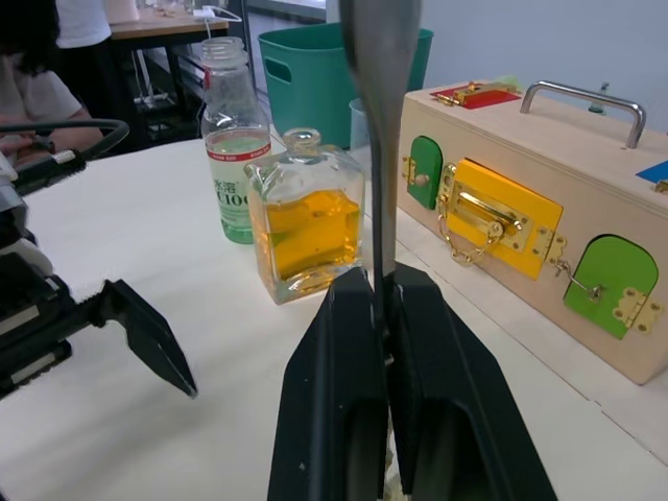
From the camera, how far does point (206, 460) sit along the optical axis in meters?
0.247

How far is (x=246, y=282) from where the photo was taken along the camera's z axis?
38.2 cm

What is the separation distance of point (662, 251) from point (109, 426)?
0.372m

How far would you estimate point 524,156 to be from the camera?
0.321m

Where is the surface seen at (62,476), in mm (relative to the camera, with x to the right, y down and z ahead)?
(-160, 137, 239)

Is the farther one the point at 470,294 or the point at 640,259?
the point at 470,294

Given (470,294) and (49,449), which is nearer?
(49,449)

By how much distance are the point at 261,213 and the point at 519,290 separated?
0.233 metres

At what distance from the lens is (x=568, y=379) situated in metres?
0.293

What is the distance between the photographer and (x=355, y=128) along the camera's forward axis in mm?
518

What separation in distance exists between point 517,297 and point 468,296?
0.043m

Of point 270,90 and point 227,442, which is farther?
point 270,90

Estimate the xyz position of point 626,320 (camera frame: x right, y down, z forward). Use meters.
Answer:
(0.205, 0.052, 0.282)

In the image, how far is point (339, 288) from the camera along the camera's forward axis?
77mm

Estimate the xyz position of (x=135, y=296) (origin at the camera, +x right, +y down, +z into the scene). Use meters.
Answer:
(-0.110, 0.028, 0.227)

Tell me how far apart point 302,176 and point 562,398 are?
0.246 meters

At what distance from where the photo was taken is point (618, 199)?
269 millimetres

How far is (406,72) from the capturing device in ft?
0.226

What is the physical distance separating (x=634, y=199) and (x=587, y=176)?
0.110ft

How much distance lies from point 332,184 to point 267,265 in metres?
0.087

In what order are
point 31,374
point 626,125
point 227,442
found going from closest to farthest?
point 31,374
point 227,442
point 626,125

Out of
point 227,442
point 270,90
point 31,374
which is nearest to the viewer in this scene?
point 31,374

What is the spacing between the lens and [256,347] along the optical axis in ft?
1.051
